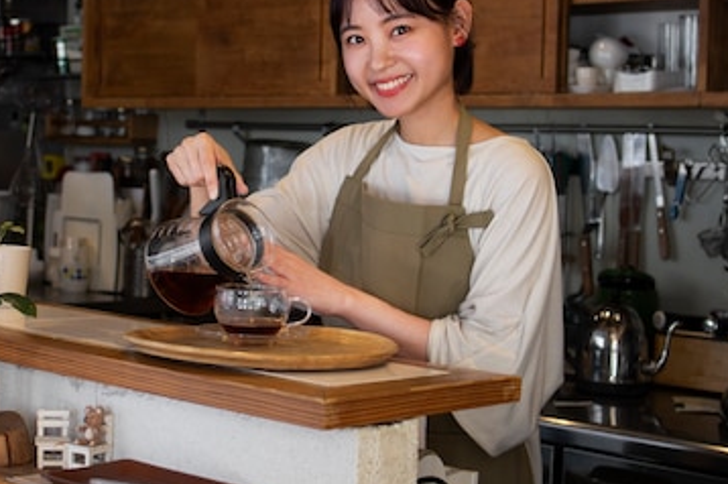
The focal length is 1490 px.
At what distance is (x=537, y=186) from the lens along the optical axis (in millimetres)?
2404

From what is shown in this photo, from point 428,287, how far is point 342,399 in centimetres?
84

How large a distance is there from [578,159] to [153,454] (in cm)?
266

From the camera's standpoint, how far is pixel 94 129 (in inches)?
227

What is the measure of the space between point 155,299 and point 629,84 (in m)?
1.97

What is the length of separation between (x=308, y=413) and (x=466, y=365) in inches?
25.4

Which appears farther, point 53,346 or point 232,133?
point 232,133

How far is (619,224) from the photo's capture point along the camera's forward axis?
4348mm

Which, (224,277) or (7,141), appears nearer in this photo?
(224,277)

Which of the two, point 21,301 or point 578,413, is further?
point 578,413

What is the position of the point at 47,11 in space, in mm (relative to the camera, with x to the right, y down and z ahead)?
(-1303, -951, 6097)

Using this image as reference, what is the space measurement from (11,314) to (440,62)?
80 cm

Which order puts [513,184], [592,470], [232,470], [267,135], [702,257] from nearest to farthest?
[232,470] → [513,184] → [592,470] → [702,257] → [267,135]

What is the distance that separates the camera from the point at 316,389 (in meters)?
1.71

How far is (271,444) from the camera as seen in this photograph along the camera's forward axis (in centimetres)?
181

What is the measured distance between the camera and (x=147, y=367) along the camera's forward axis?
189 cm

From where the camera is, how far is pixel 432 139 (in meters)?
2.54

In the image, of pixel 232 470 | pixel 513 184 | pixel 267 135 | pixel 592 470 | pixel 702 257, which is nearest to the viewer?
pixel 232 470

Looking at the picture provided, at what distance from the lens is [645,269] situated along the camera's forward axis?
433 cm

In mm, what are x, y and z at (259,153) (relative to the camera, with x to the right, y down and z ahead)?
(-370, -312, 5265)

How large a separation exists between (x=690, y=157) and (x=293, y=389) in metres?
2.75

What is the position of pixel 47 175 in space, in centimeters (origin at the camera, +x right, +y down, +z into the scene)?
(-128, -27, 599)

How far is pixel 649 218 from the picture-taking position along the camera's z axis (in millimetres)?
4328
